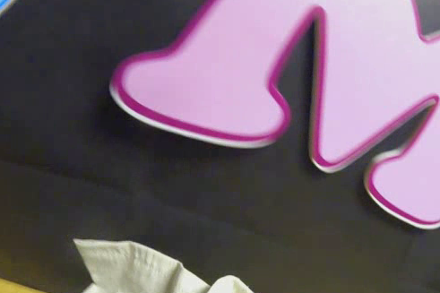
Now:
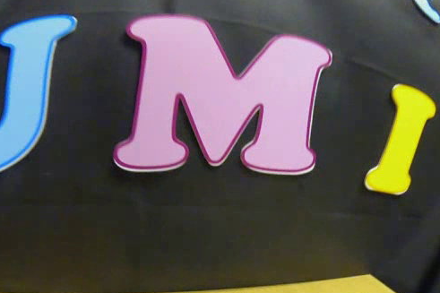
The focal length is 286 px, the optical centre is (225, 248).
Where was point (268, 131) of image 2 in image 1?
[424, 146]
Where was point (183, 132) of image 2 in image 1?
[293, 81]
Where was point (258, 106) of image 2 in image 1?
[432, 98]
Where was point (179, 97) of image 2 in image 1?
[316, 14]
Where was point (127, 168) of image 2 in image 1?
[140, 116]
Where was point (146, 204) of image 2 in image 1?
[152, 201]
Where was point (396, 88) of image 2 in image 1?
out of view
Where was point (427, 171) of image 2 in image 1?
out of view
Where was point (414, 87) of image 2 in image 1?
out of view
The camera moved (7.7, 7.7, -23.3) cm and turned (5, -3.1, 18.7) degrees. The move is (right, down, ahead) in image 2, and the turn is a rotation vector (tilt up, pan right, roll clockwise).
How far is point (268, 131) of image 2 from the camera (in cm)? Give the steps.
Same point in image 1: (424, 146)
Lens distortion: too large to triangulate
Depth ≈ 42.9 cm
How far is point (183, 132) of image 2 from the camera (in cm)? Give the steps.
Same point in image 1: (293, 81)
Lens distortion: too large to triangulate
Depth ≈ 40.0 cm
